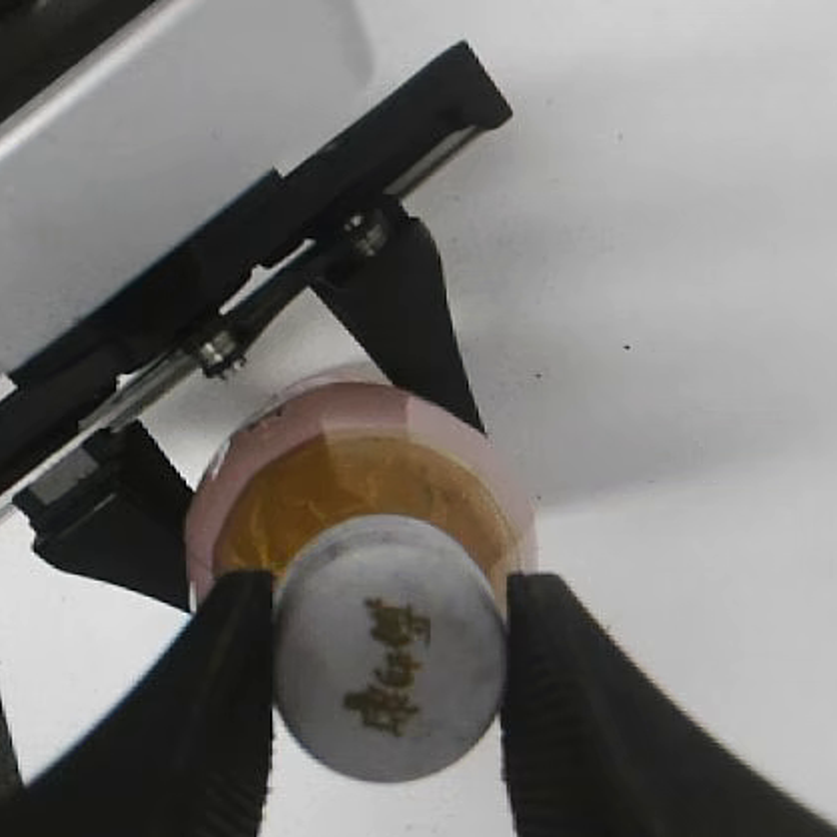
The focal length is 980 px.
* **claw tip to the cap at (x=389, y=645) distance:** 14 mm
